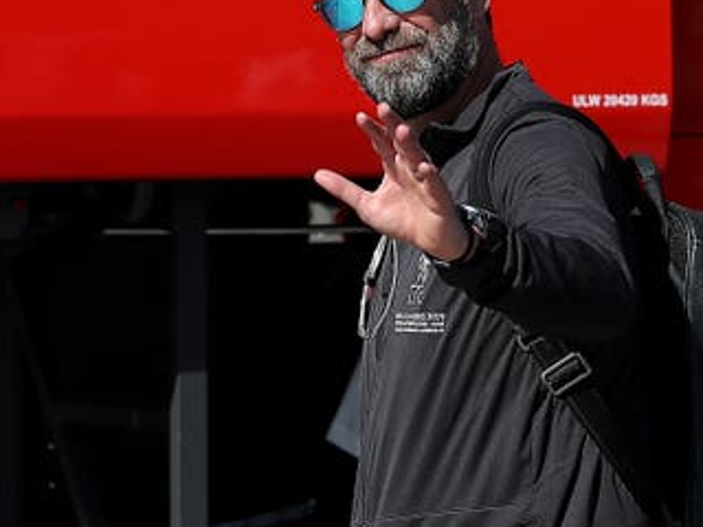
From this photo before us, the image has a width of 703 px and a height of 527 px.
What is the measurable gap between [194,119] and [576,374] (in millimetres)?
2892

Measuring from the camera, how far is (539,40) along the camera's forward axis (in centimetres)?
758

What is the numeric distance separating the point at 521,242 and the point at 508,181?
496mm

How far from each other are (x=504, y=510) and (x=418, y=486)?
142 mm

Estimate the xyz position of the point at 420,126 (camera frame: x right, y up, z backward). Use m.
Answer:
(0.08, 0.16, -5.07)

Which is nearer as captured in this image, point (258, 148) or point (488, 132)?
point (488, 132)

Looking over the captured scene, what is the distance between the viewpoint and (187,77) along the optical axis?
7323 mm

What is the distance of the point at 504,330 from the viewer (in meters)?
4.68

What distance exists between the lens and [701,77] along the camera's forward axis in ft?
26.4

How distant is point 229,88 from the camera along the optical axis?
24.2 ft

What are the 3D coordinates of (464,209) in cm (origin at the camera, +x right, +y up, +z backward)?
(11, 5, -416)

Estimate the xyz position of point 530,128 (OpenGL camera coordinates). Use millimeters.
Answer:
(192, 145, -4663)

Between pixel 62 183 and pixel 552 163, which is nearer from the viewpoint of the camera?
pixel 552 163

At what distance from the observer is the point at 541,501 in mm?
4642

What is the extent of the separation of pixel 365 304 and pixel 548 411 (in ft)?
2.26

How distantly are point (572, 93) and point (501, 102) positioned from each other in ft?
8.90

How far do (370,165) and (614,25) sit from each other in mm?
501

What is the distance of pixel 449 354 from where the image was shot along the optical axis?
4.71 metres

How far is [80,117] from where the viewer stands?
7.25 m

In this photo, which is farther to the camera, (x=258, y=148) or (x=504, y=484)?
(x=258, y=148)

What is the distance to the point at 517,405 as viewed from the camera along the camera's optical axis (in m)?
4.66
